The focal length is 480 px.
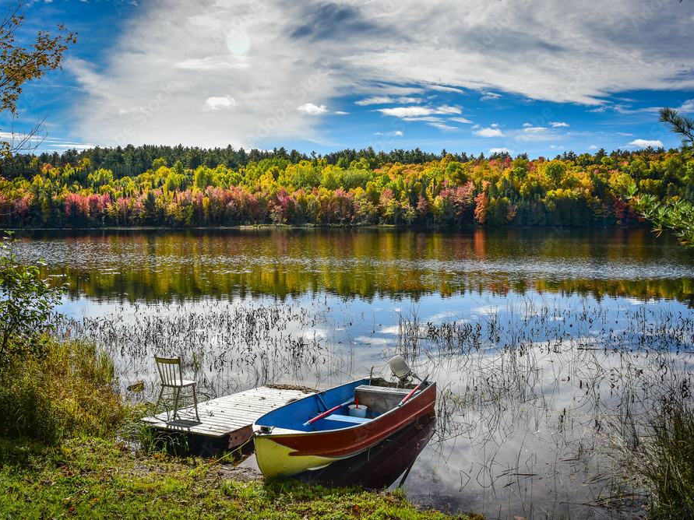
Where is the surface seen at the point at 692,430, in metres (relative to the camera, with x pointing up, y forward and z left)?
(-3.11, 8.89, -6.27)

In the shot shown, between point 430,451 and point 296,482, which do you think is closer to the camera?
point 296,482

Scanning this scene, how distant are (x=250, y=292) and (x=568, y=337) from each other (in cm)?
1755

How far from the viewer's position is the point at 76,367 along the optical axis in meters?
12.8

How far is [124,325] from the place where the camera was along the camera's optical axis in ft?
67.7

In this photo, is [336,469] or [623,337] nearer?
[336,469]

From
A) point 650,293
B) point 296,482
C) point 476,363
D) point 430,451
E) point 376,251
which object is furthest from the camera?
point 376,251

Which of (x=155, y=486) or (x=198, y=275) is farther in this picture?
(x=198, y=275)

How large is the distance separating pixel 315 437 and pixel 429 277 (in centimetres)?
2684

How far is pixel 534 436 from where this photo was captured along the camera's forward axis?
37.7 feet

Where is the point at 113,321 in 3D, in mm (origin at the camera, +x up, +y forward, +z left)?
(-2741, 21366, 10479)

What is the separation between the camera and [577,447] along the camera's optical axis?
10875 mm

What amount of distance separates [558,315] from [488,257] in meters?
26.3

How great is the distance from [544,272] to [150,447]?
33.8 m

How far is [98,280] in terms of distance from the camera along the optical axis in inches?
1303

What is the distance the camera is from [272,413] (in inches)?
392

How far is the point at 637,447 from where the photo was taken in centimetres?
1065

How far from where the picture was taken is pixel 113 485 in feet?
24.5

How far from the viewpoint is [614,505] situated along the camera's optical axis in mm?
8623

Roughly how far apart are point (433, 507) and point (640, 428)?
20.4 ft

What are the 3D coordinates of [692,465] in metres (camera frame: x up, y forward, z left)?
(-3.43, 8.16, -5.76)

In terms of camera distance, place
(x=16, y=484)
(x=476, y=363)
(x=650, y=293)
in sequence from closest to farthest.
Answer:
(x=16, y=484) → (x=476, y=363) → (x=650, y=293)

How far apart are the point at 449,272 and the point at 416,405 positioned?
27.0 meters
